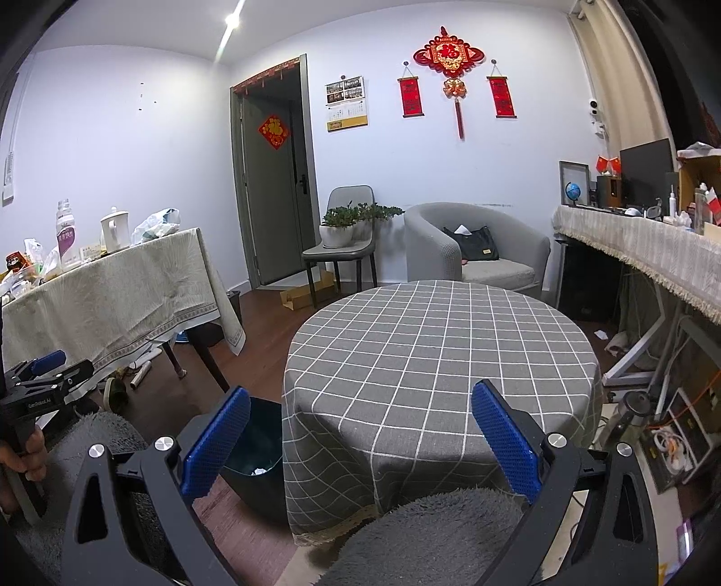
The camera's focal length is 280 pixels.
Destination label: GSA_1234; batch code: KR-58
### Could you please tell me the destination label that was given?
The destination label is GSA_1234.

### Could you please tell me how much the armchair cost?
I'm sorry, but I can't tell the armchair's price from a photo.

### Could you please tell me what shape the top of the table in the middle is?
It is round.

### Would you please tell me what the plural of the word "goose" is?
The plural of "goose" is "geese".

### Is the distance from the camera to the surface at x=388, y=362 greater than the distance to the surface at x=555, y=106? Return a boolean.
false

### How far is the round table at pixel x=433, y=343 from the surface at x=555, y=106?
~196.9 cm

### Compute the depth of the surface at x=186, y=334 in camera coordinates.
~81.8 cm

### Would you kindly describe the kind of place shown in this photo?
It is an indoor room with white walls, a dark wooden-looking floor and some household furniture.

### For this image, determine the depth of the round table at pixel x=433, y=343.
~39.1 cm

